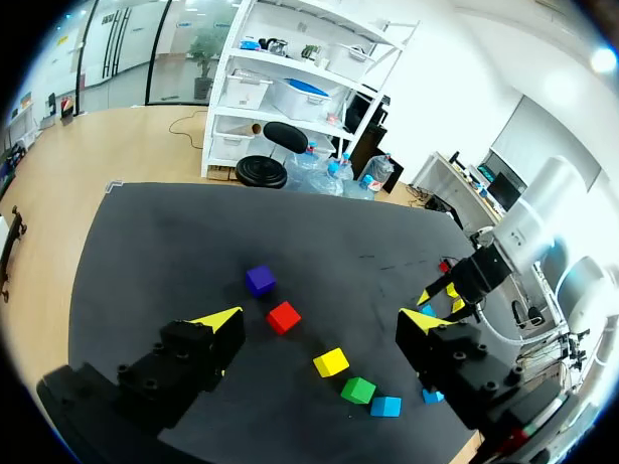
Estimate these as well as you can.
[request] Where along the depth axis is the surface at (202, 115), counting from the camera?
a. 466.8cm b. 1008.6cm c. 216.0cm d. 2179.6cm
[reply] c. 216.0cm
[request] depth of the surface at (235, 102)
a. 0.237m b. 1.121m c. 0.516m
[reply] b. 1.121m
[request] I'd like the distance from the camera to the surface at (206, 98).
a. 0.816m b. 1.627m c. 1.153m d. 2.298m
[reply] d. 2.298m
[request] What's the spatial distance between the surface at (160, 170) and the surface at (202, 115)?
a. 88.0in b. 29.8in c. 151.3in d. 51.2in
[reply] d. 51.2in
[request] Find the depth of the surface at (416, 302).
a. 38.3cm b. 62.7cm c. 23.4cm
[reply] a. 38.3cm
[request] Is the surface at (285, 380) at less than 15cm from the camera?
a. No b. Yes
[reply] a. No
